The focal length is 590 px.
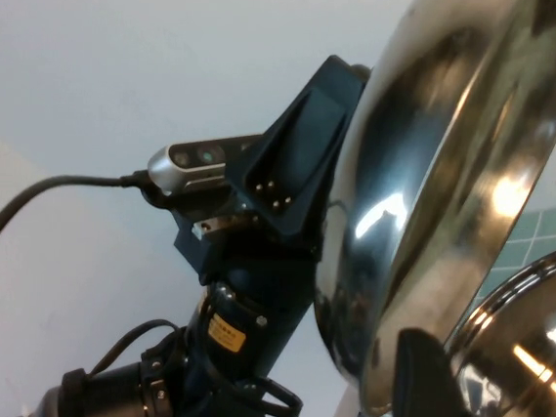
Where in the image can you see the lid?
(435, 188)

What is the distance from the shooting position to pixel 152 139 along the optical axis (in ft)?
2.31

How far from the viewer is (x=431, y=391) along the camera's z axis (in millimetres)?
89

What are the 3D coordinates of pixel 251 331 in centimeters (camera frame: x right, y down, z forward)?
(-1.3, 6.3, 30.1)

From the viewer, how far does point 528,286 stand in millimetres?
476

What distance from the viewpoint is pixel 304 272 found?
285 mm

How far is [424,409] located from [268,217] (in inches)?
7.04

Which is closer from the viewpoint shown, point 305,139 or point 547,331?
point 305,139

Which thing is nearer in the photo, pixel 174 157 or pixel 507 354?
pixel 174 157

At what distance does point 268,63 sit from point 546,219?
354 millimetres

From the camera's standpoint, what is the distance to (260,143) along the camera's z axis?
26.0cm

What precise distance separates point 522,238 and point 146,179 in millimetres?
504

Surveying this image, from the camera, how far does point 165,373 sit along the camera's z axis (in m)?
0.33

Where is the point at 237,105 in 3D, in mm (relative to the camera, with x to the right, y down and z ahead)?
(-48, -123, 707)

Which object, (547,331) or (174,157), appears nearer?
(174,157)

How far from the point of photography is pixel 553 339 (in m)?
0.47

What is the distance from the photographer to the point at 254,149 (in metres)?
0.26
